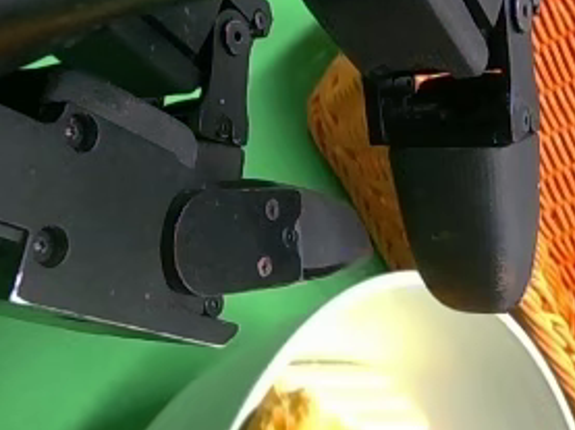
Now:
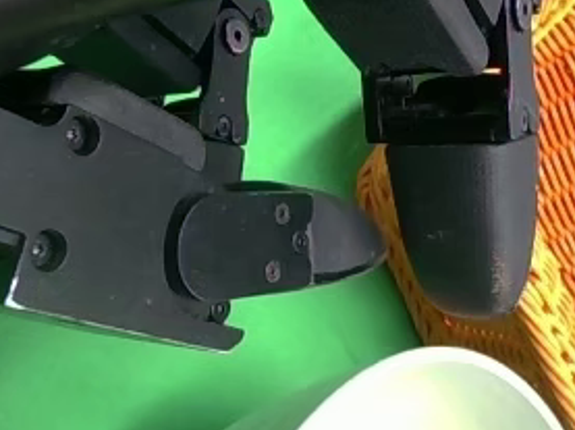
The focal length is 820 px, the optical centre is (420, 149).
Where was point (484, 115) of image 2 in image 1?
moved
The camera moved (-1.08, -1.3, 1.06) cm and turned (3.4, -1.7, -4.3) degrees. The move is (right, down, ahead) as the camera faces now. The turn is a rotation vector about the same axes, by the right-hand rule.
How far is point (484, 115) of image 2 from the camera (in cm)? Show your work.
In image 1: it moved, so can't triangulate
Depth by eye ≈ 13.4 cm
